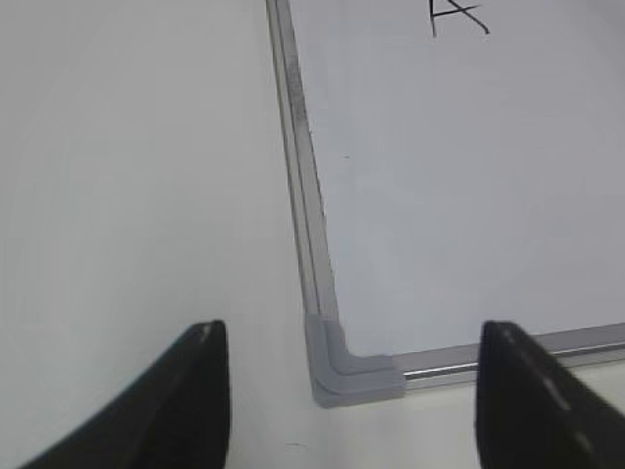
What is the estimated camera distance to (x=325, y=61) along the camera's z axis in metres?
0.508

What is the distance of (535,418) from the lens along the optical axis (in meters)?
0.089

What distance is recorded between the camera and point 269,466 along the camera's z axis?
13.30 inches

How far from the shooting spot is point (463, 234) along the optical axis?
1.334ft

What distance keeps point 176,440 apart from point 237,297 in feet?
0.998

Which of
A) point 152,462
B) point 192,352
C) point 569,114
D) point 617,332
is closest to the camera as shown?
point 152,462

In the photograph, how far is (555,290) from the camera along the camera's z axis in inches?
14.96

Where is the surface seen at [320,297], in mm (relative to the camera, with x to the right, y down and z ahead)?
(5, 37, 386)

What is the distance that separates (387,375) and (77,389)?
0.548ft

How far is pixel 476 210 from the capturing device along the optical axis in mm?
417

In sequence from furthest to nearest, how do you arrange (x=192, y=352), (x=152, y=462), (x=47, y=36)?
(x=47, y=36), (x=192, y=352), (x=152, y=462)

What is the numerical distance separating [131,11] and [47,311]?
290 mm

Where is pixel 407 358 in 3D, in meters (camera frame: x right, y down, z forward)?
(0.052, 0.066, 0.360)

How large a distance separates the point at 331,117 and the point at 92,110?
0.179 metres

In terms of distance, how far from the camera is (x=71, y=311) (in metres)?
0.396

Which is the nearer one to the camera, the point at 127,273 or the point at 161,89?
the point at 127,273

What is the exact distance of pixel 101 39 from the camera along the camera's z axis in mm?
544

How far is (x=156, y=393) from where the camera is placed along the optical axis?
0.093 meters

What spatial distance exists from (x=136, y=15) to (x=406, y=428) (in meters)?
0.410

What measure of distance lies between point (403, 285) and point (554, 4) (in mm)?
299

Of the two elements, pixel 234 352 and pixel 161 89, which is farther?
pixel 161 89

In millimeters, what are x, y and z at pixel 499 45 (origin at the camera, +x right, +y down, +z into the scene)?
(146, -148, 507)
